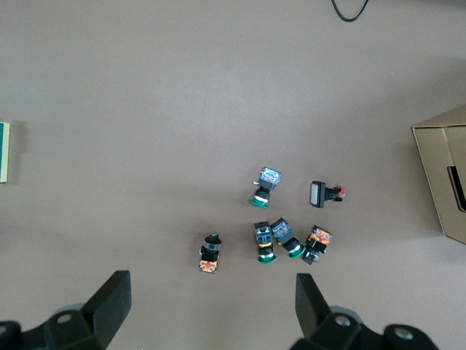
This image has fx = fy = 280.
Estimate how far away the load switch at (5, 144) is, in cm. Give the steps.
Actual size ≈ 12.3 cm
Edge pixels: (5, 122), (5, 183)
Size in the image = 183 − 122 = 61 px
Depth = focal length × actual size ÷ size in the image = 280 × 12.3 ÷ 61 = 56.5 cm
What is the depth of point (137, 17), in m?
0.537
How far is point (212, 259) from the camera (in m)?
0.569
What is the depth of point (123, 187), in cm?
57.8
